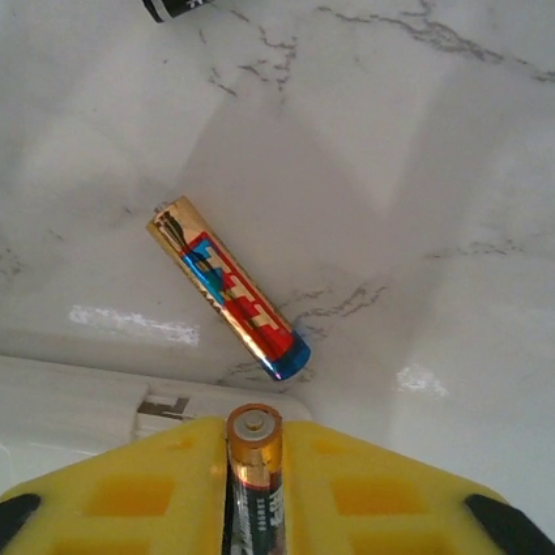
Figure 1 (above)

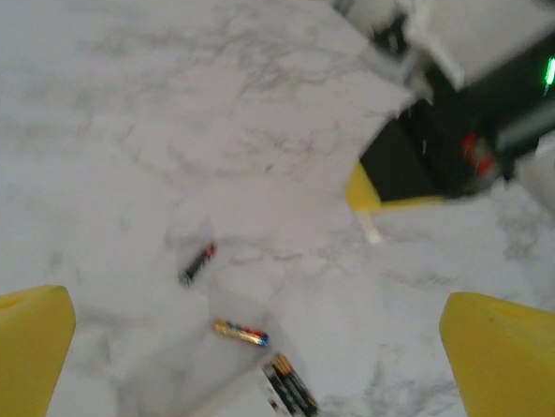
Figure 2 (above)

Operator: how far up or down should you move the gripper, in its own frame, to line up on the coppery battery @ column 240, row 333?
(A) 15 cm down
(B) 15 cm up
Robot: A
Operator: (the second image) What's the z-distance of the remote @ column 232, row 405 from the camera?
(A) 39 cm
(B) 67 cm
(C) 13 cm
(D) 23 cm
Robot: D
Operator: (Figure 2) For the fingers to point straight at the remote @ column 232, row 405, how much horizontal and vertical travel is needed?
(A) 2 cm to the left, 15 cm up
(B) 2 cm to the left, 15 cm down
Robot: B
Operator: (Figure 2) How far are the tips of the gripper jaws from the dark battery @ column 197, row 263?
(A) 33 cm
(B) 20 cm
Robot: B
